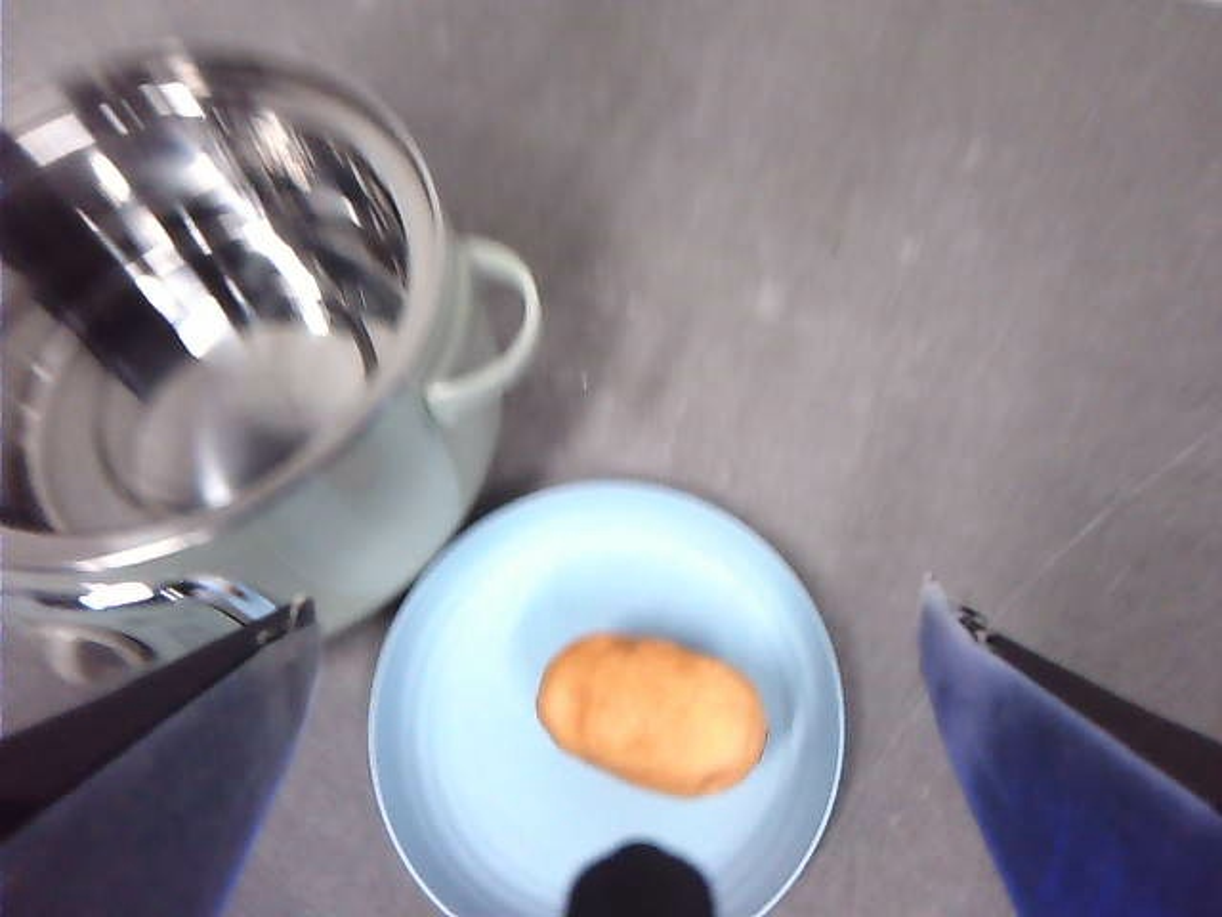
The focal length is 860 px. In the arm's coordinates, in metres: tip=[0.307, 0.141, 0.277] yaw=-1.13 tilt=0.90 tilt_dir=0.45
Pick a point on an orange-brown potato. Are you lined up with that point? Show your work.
Orange-brown potato: at (655, 711)
Where the gripper would land if lowered vertically: (626, 833)
Offset right in the image ≈ 0.011 m
Offset up in the image ≈ 0.037 m
Image right, in the arm's axes = (cos(yaw), sin(yaw)) = (cos(-1.13), sin(-1.13)) = (0.427, -0.904)
Image up, in the arm's axes = (-sin(yaw), cos(yaw)) = (0.904, 0.427)
Move = offset right × image right + offset up × image up = 0.011 × (0.427, -0.904) + 0.037 × (0.904, 0.427) = (0.038, 0.006) m
Target = tip + move = (0.307, 0.141) + (0.038, 0.006) = (0.345, 0.147) m
Distance to move = √(0.038² + 0.006²) = 0.038 m
Lined up (within 0.02 m)? 0.038 ≥ 0.02, so no
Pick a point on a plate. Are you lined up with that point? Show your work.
Plate: at (493, 816)
Where the gripper would land if lowered vertically: (626, 833)
Offset right in the image ≈ -0.057 m
Offset up in the image ≈ 0.006 m
Image right, in the arm's axes = (cos(yaw), sin(yaw)) = (cos(-1.13), sin(-1.13)) = (0.427, -0.904)
Image up, in the arm's axes = (-sin(yaw), cos(yaw)) = (0.904, 0.427)
Move = offset right × image right + offset up × image up = -0.057 × (0.427, -0.904) + 0.006 × (0.904, 0.427) = (-0.019, 0.054) m
Target = tip + move = (0.307, 0.141) + (-0.019, 0.054) = (0.288, 0.195) m
Distance to move = √((-0.019)² + 0.054²) = 0.057 m
Lined up (within 0.02 m)? 0.057 ≥ 0.02, so no
